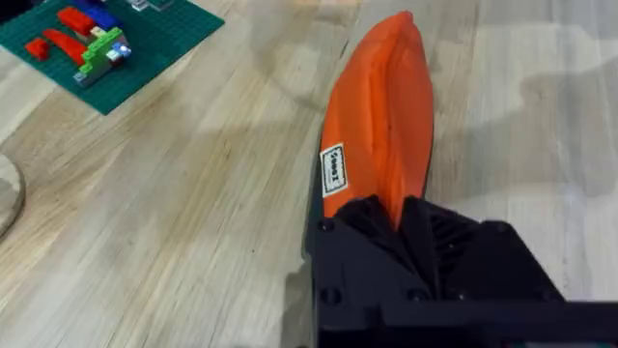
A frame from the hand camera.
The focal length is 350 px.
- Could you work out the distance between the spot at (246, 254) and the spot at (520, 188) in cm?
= 24.1
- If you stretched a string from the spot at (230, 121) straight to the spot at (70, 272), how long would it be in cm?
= 16.6
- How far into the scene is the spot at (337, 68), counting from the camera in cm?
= 36.1
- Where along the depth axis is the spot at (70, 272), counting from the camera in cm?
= 24.1
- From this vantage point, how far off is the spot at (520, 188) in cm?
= 30.7
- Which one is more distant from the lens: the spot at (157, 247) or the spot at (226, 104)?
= spot at (226, 104)
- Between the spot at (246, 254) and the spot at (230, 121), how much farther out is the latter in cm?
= 5.8
